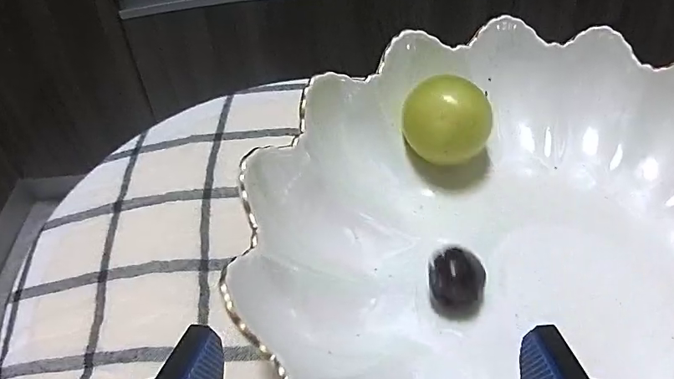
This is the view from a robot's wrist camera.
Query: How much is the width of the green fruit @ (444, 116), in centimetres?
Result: About 4.7cm, judging by the image.
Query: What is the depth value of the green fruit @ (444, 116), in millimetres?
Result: That's 254mm.
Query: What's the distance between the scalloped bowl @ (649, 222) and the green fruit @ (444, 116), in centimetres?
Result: They're about 13.3cm apart.
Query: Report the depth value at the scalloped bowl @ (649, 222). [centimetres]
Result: Close to 26.1cm.
